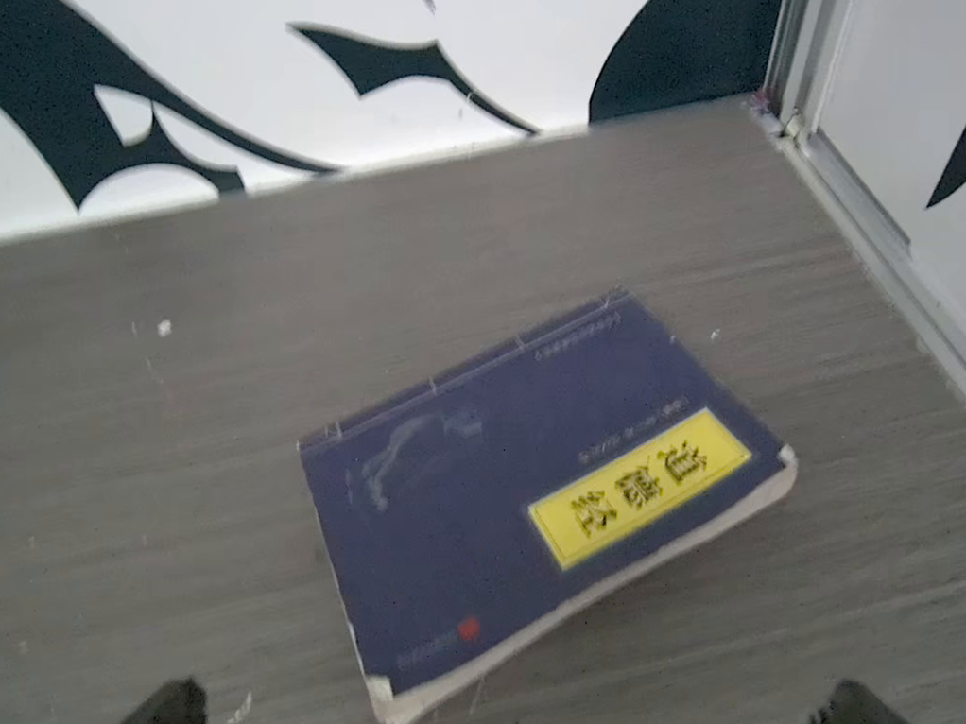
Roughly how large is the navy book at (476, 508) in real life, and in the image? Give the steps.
Real size ≈ 17.9 cm
Edge pixels: (340, 592), (704, 369)
Size in the image = √((704 - 340)² + (592 - 369)²) = 427 px
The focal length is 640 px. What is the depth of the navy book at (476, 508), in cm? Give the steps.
Depth = focal length × real size / size in the image = 640 × 17.9 / 427 = 26.8 cm
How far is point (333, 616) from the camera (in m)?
0.260
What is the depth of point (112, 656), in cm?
25.7
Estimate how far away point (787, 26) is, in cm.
44.9
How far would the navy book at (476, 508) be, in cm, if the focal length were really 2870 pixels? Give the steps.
Depth = focal length × real size / size in the image = 2870 × 17.9 / 427 = 120.3 cm
